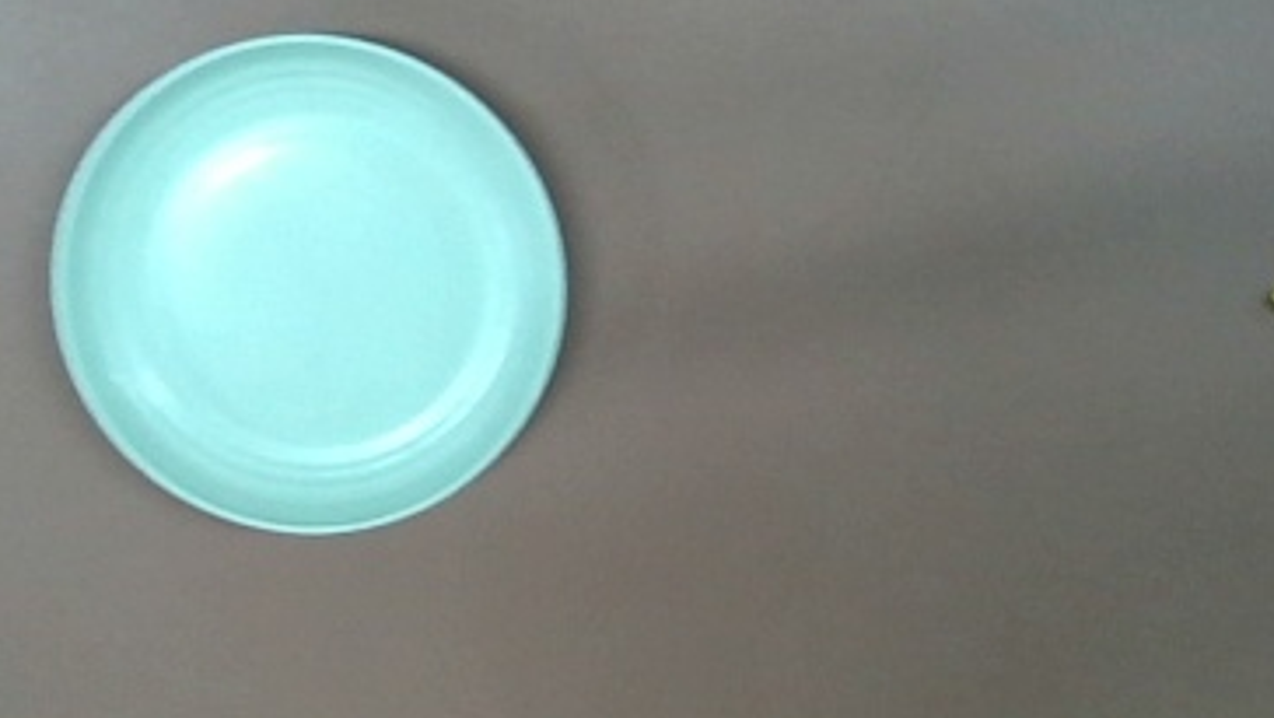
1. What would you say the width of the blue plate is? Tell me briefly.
roughly 7.9 in
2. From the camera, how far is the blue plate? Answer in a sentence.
I'd estimate 21.8 in.
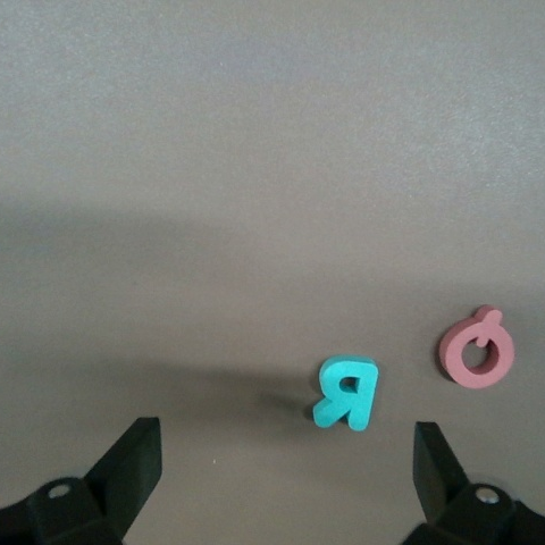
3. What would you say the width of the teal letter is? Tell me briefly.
roughly 0.9 in
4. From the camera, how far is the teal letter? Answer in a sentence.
I'd estimate 7.9 in.
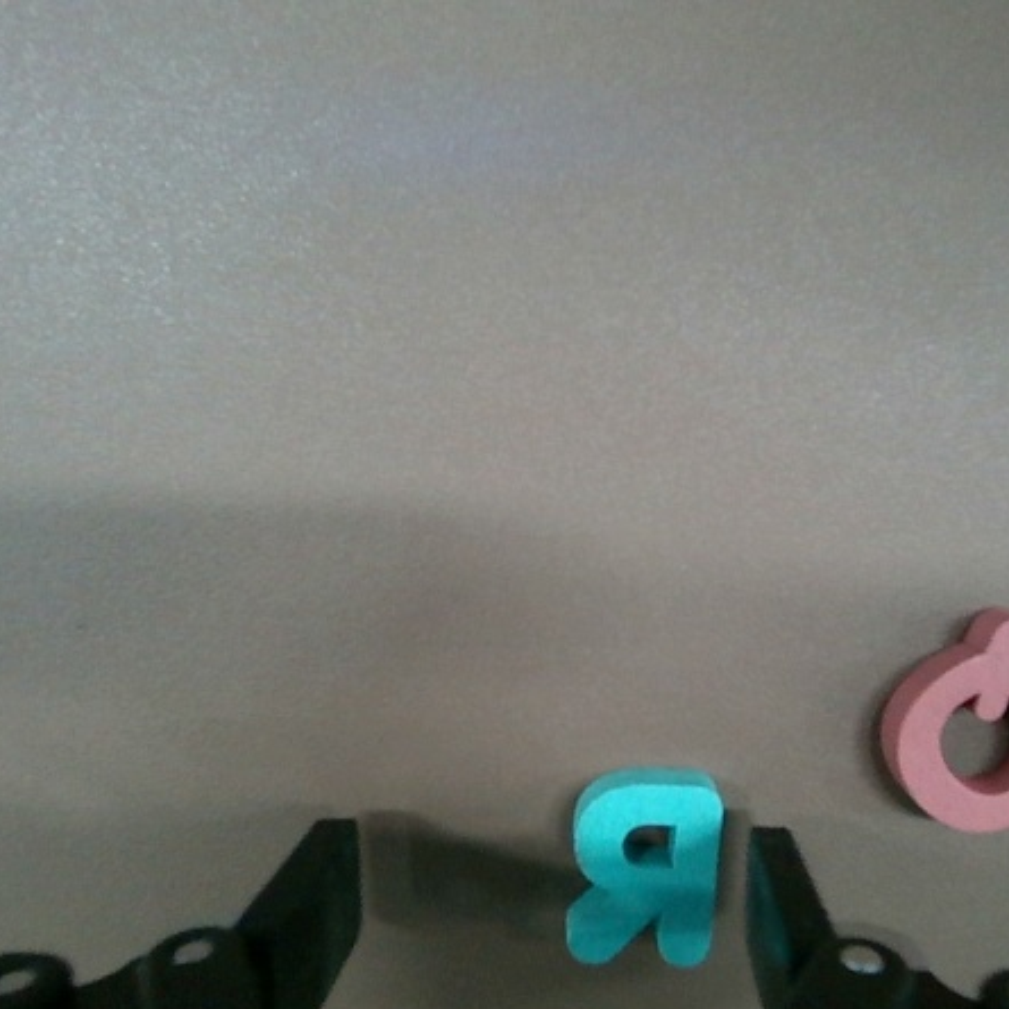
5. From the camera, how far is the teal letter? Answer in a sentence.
I'd estimate 6.0 in.
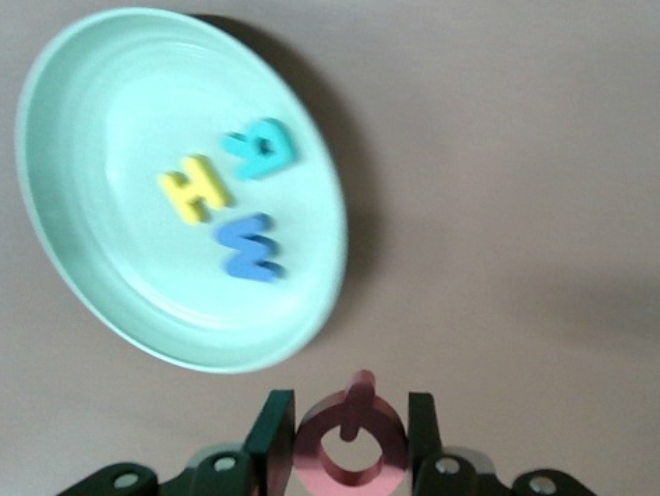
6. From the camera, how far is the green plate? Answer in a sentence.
I'd estimate 11.5 in.
